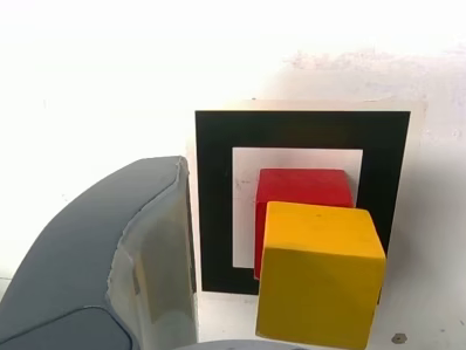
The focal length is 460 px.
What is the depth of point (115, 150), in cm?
24.0
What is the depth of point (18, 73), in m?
0.232
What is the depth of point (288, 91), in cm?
21.0
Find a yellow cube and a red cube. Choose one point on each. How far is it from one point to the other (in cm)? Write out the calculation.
Yellow cube: at (323, 255), depth ≈ 15.4 cm
Red cube: at (323, 187), depth ≈ 20.5 cm
Difference across the image ≈ 2.9 cm
Depth difference = 20.5 − 15.4 = 5.1 cm
Straight-line distance = √(difference across the image² + depth difference²) = √(2.9² + 5.1²) = 5.9 cm
